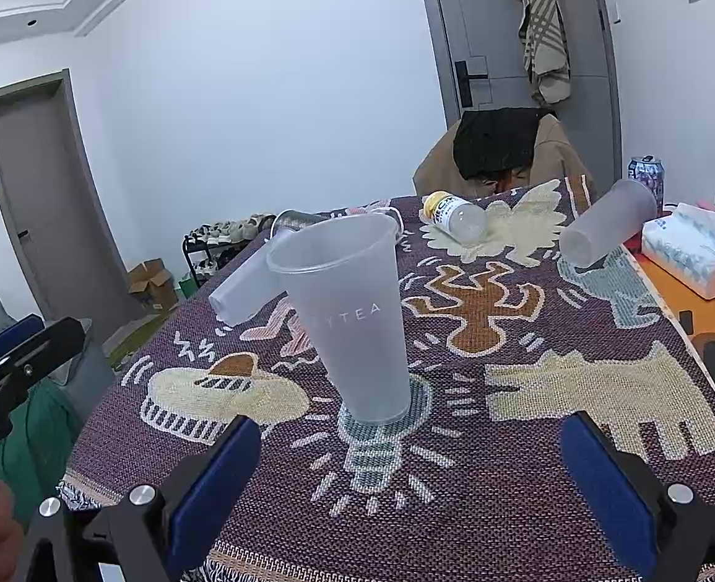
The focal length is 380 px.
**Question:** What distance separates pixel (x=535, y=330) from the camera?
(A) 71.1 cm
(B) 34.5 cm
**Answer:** (B) 34.5 cm

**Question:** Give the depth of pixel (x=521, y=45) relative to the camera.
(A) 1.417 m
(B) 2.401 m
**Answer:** (A) 1.417 m

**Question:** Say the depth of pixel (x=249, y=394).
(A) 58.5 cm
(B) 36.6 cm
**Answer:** (B) 36.6 cm

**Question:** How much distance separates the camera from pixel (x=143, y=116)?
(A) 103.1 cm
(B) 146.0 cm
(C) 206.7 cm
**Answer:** (C) 206.7 cm

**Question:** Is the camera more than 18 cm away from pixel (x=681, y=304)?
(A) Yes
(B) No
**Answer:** (A) Yes

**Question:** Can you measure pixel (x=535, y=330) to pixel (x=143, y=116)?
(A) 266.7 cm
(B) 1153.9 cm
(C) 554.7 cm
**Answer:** (A) 266.7 cm

